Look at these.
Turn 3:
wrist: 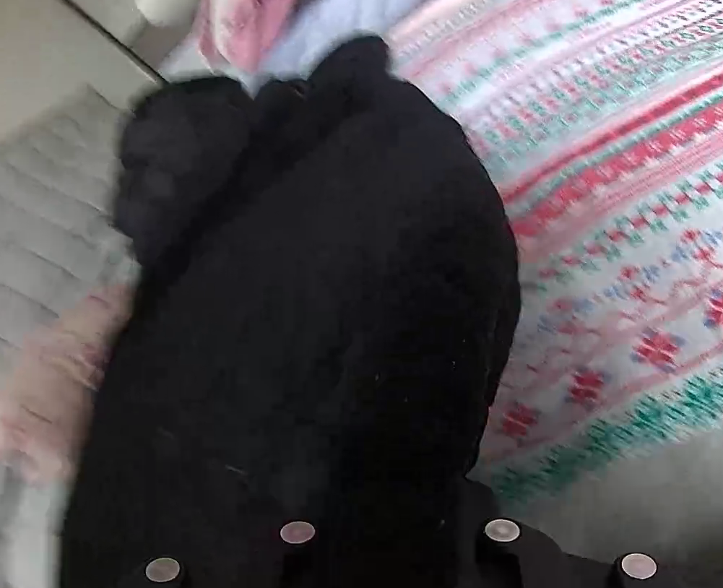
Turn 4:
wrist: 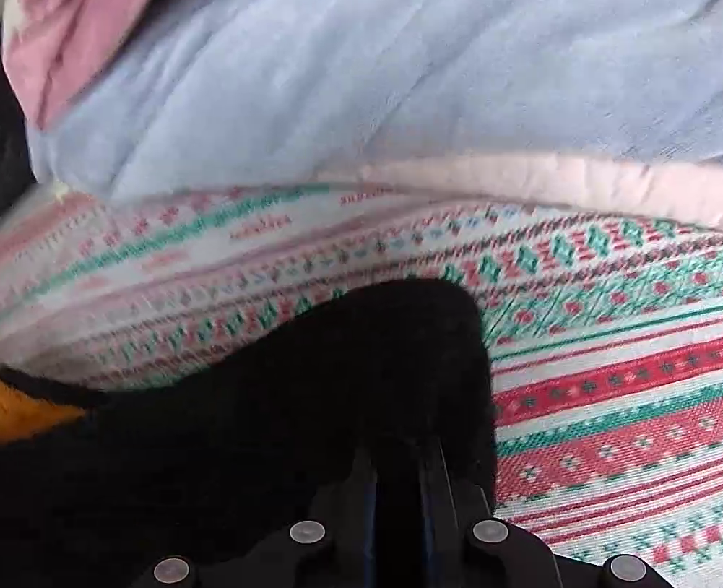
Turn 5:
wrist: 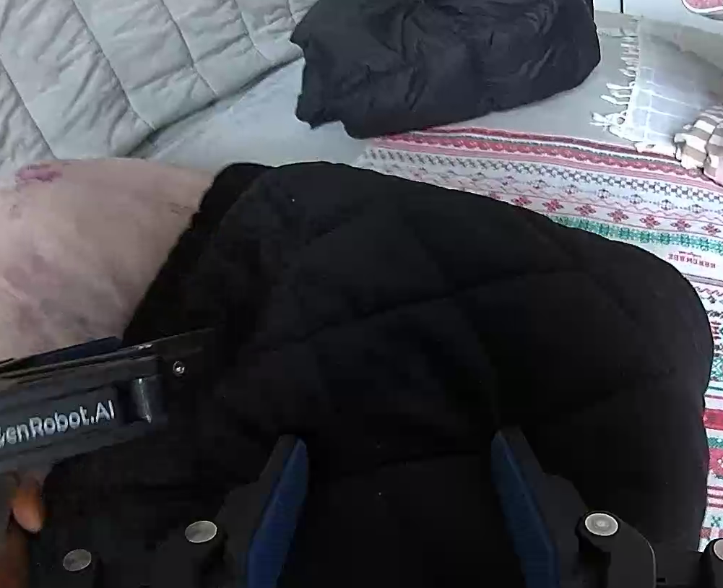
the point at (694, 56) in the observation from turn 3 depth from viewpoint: 0.185 m
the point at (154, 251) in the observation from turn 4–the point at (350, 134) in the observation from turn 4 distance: 0.149 m
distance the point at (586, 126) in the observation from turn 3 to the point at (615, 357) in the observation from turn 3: 0.144 m
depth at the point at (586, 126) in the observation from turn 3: 0.222 m
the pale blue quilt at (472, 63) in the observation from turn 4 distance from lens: 0.175 m
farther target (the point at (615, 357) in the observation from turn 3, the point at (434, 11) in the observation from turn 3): the point at (434, 11) in the observation from turn 3
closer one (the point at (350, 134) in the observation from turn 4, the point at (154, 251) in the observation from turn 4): the point at (350, 134) in the observation from turn 4
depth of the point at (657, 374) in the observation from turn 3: 0.138 m
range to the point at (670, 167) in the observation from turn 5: 0.339 m
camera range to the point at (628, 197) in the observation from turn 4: 0.185 m
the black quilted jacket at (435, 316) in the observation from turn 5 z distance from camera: 0.150 m
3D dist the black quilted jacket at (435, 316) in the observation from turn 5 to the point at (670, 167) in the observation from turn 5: 0.352 m
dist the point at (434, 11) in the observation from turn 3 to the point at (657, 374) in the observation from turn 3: 0.545 m
